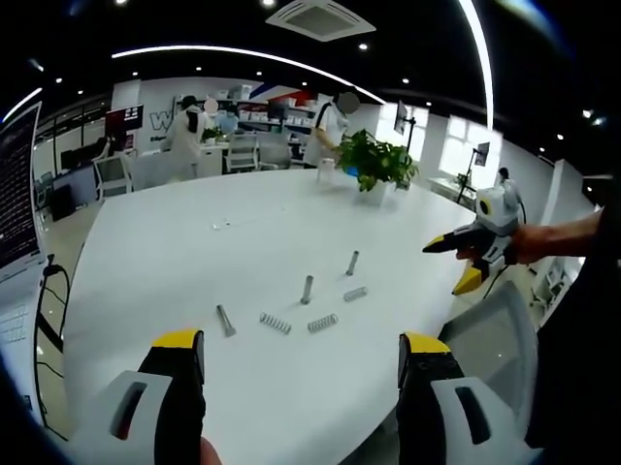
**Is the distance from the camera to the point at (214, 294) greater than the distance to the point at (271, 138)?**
No.

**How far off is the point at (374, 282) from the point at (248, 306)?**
0.27 m.

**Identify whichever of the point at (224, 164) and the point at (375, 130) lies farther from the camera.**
The point at (375, 130).

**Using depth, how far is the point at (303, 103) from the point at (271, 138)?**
4.50 m.

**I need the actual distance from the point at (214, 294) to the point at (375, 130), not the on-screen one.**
6.49 m.

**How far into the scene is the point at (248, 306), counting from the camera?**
0.33 m.

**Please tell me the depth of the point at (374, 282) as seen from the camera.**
0.43 m.

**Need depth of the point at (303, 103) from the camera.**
5.51 m.

